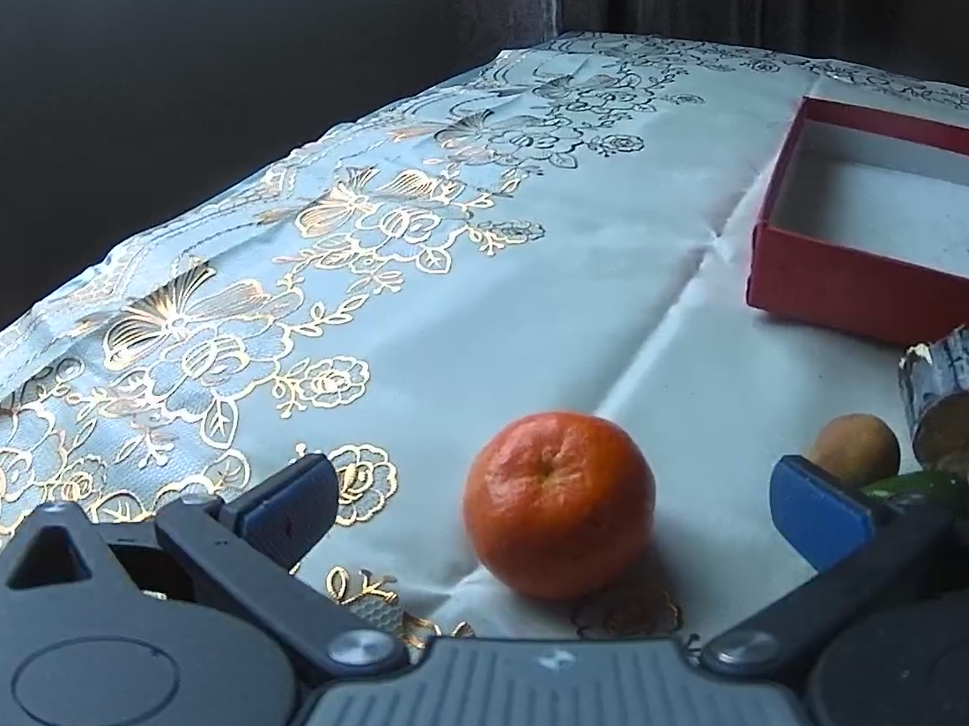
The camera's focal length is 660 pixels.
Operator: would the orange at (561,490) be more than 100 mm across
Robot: nope
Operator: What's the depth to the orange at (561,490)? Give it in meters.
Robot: 0.138 m
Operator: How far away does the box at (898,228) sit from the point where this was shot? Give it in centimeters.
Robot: 28.7 cm
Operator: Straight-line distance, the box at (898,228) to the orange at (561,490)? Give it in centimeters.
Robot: 23.5 cm
